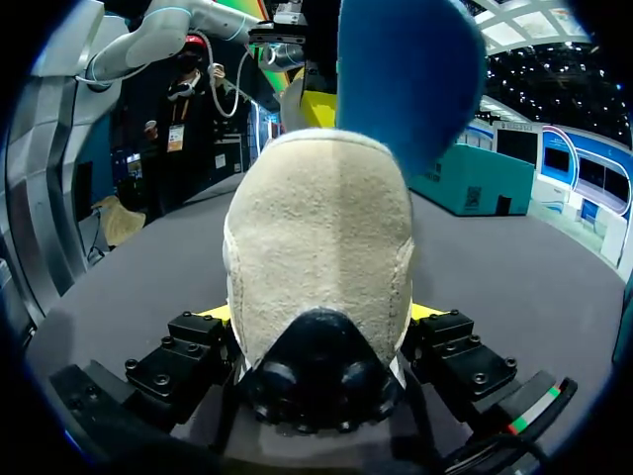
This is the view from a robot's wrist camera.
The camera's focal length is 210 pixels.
How far is the spot at column 425, row 273 located from the spot at column 210, row 322?
1. 39.4 cm
2. 4.7 cm
3. 9.5 cm
4. 19.4 cm
Answer:
4
How far is the spot at column 167, row 299 located from the spot at column 482, row 230?
1. 64.0 cm
2. 45.0 cm
Answer:
2
How far is the spot at column 146, row 283 located from the spot at column 205, row 245?
1. 6.6 cm
2. 3.0 cm
3. 4.4 cm
4. 9.8 cm
Answer:
4
What's the camera's distance to the spot at column 205, row 245?
1. 37.2 cm
2. 24.6 cm
Answer:
2
The spot at column 482, row 230 and the spot at column 167, row 299: which one is nearer to the camera?
1. the spot at column 167, row 299
2. the spot at column 482, row 230
Answer:
1
